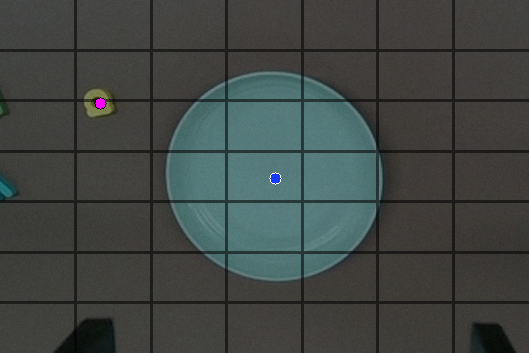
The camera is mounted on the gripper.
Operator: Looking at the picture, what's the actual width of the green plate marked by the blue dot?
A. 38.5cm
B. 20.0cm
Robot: B
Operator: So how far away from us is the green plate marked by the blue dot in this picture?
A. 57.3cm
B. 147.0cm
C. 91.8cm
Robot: A
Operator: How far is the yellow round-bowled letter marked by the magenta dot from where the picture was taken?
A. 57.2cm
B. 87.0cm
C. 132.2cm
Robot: A
